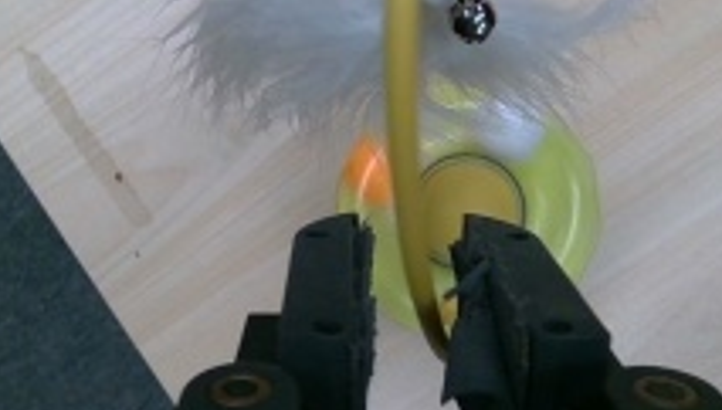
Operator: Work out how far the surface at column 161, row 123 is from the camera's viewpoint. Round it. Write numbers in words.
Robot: thirty centimetres
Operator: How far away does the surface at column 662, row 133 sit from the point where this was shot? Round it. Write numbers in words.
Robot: twenty-nine centimetres
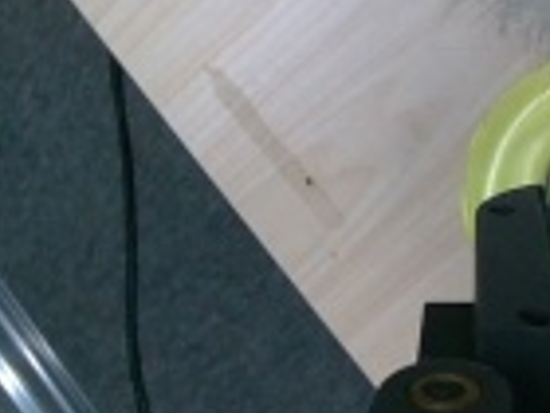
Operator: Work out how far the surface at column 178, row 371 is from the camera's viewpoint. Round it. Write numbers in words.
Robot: one hundred fifteen centimetres
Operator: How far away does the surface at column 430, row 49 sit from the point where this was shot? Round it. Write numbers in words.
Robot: thirty-four centimetres
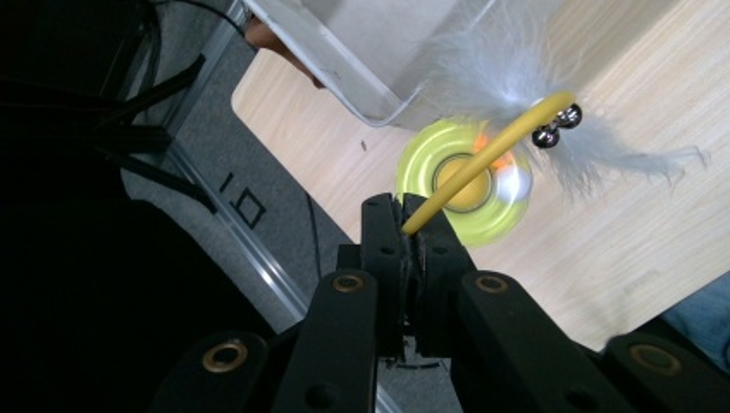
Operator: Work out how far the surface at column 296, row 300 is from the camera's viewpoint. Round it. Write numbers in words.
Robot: one hundred thirty-eight centimetres
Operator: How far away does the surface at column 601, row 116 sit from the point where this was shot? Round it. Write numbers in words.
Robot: forty centimetres
